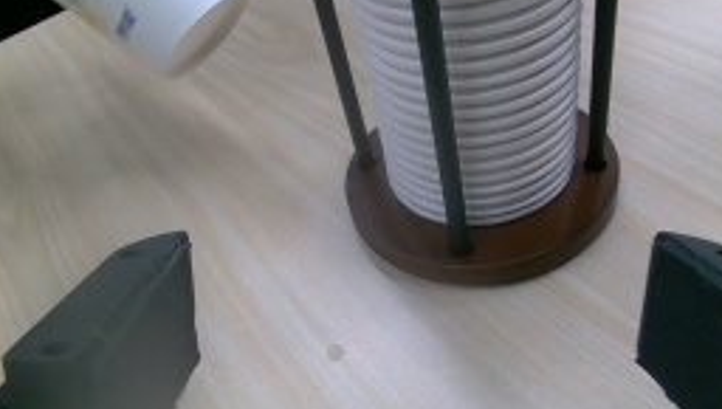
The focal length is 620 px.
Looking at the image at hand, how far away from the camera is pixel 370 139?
0.271 m

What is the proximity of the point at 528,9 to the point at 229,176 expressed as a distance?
0.168 meters

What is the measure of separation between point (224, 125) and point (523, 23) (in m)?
0.193

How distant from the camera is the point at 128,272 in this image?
8.3 centimetres

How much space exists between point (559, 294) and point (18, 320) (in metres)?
0.219

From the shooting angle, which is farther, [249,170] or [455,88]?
[249,170]

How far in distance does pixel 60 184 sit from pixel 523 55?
250 millimetres

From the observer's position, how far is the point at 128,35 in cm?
24.8

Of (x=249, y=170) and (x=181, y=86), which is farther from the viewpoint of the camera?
(x=181, y=86)

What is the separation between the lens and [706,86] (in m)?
0.269

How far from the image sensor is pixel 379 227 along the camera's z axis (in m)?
0.233

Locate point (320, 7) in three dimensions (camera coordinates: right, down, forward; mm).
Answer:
(-14, -67, 211)

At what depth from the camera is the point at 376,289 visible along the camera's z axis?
0.745ft

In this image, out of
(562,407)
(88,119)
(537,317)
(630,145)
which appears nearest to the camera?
(562,407)

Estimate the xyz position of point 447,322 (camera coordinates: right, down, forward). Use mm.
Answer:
(30, 41, 210)

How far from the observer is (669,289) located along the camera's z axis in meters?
0.090

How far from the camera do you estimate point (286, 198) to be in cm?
27.4

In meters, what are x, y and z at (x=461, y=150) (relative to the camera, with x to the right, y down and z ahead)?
(0.033, -0.017, 0.200)

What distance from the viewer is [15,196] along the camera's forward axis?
32.1 centimetres

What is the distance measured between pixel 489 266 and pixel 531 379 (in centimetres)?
4.0

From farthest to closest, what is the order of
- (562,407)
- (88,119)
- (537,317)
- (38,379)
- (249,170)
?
(88,119)
(249,170)
(537,317)
(562,407)
(38,379)

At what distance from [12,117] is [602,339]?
1.190 ft

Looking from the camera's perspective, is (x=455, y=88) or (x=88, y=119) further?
(x=88, y=119)
